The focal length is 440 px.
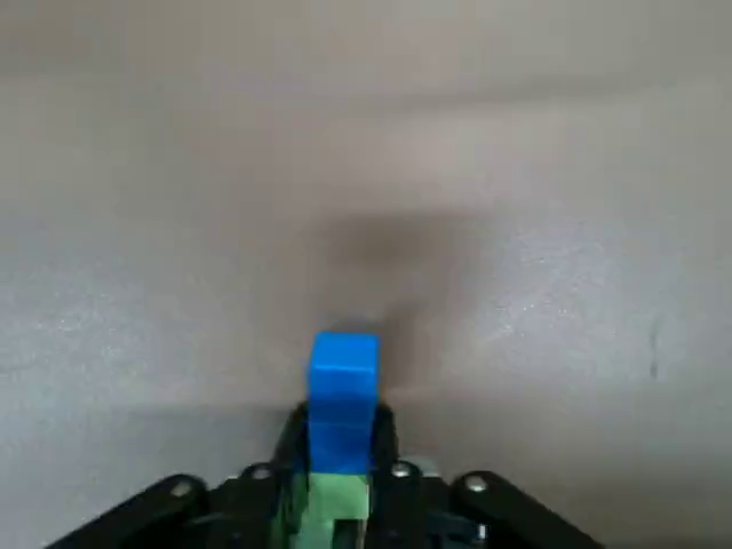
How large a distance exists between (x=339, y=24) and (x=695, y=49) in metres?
0.091

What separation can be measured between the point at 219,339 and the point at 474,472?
88 millimetres

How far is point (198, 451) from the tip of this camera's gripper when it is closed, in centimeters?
5.4

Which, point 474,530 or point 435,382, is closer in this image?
point 474,530

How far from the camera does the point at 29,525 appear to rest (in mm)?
175

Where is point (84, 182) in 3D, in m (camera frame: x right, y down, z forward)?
(-0.084, -0.028, 0.130)

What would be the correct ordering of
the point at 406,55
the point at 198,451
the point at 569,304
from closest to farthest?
the point at 406,55 < the point at 569,304 < the point at 198,451

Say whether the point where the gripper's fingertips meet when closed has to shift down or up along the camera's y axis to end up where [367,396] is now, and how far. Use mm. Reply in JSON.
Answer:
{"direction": "up", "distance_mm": 21}

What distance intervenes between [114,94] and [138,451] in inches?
4.83

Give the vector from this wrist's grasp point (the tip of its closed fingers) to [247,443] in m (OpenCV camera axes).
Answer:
(-0.035, 0.006, 0.003)

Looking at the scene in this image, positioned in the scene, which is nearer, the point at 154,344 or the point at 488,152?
the point at 488,152

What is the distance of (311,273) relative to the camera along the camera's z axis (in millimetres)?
137

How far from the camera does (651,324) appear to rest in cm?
13.8

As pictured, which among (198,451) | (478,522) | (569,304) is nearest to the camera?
(478,522)

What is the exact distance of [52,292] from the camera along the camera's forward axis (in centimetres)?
14.2

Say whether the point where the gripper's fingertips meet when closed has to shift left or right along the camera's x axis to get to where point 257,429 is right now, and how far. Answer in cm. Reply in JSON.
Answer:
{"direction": "left", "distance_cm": 3.0}

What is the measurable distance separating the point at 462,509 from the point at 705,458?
0.370 feet

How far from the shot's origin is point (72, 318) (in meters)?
0.145

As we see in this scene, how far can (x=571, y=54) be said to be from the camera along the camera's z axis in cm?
11.4

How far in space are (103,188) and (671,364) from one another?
7.31 inches

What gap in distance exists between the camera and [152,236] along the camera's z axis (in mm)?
134

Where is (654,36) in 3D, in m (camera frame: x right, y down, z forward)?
(0.073, -0.061, 0.112)

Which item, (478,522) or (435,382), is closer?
(478,522)

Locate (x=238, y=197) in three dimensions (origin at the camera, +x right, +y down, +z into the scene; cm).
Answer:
(-3.8, -2.3, 12.9)

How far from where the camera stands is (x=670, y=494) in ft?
0.527

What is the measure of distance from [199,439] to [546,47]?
6.53 inches

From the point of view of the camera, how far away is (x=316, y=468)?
132 millimetres
